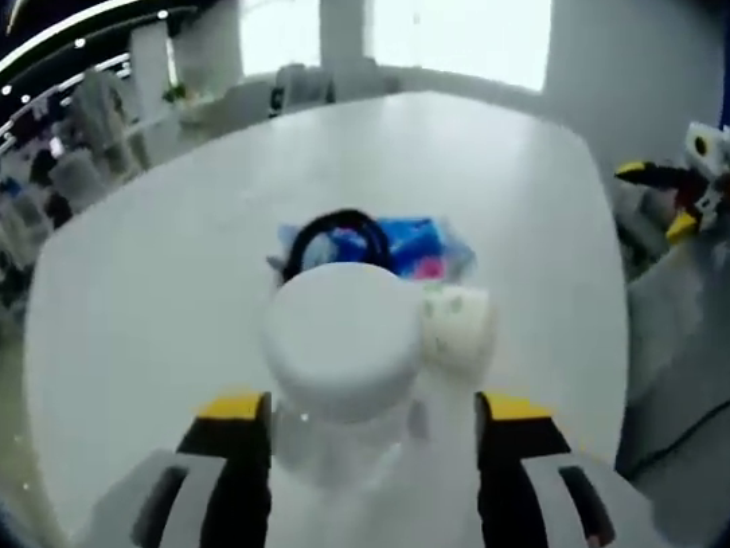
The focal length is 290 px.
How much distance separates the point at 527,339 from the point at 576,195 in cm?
48.9

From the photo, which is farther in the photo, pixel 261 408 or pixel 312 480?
pixel 312 480

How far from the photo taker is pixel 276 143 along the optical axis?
2.357 feet

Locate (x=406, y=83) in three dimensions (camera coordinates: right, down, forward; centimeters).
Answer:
(39.6, -184.1, 230.9)

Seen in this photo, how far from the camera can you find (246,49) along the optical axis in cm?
306.9

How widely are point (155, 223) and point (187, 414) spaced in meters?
0.392

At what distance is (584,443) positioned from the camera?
0.157m

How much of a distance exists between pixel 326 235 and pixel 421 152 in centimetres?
45.1

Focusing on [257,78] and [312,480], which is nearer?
[312,480]

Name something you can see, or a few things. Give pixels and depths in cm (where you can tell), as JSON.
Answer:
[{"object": "white cap", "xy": [342, 337]}, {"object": "coiled black cable", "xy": [328, 226]}, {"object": "paper cup", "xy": [455, 327], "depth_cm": 19.5}, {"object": "blue packet", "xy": [414, 241], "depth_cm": 28.9}, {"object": "white table", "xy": [170, 270], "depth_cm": 32.4}]

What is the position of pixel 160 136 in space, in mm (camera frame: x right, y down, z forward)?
(-2084, -1406, 2110)

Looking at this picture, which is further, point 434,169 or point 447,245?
point 434,169

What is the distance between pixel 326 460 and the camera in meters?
0.173

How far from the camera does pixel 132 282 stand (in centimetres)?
30.5

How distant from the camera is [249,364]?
231mm

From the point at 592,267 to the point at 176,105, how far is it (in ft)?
12.089

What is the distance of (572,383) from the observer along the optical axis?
0.670ft

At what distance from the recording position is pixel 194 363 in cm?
22.6
